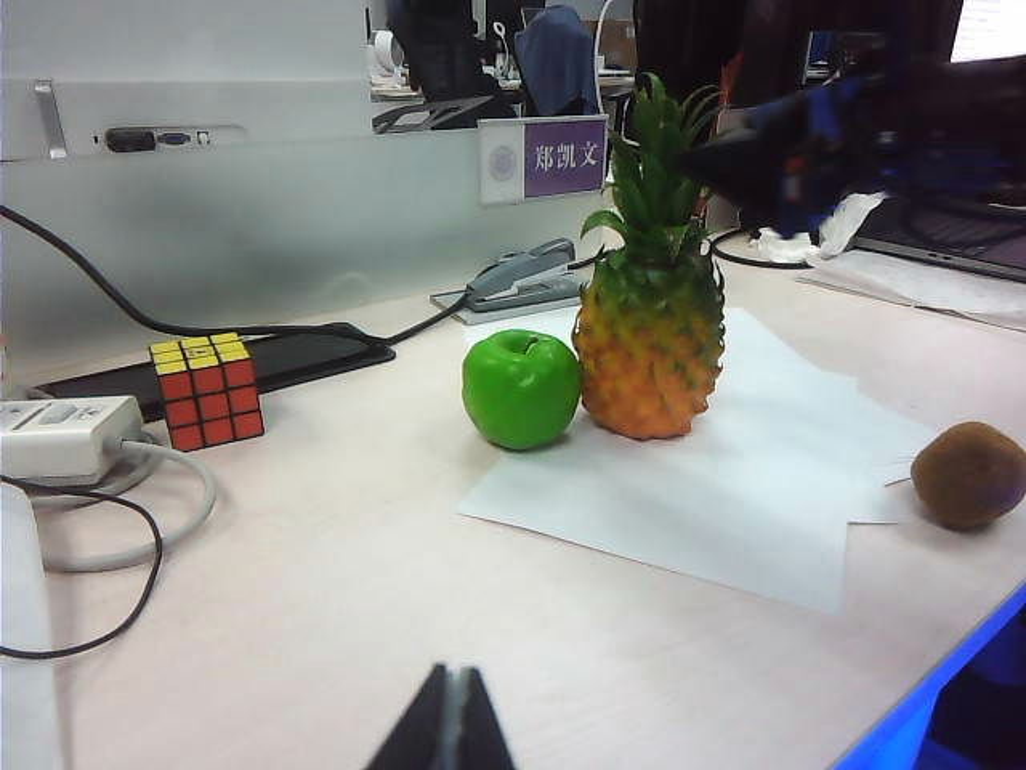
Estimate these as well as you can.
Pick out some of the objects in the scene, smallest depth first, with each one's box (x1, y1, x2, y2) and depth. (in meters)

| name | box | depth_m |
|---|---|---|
| brown kiwi | [911, 422, 1026, 529] | 0.391 |
| white power strip | [0, 396, 143, 486] | 0.411 |
| white paper sheet | [458, 311, 933, 613] | 0.443 |
| green apple | [462, 329, 582, 449] | 0.450 |
| pineapple | [572, 75, 725, 440] | 0.452 |
| rubik's cube | [149, 332, 265, 451] | 0.471 |
| white paper sheet | [463, 308, 579, 348] | 0.703 |
| gray stapler | [431, 237, 582, 322] | 0.745 |
| white paper sheet | [797, 250, 1026, 330] | 0.748 |
| purple name plate | [524, 116, 608, 199] | 0.824 |
| laptop | [853, 197, 1026, 282] | 0.967 |

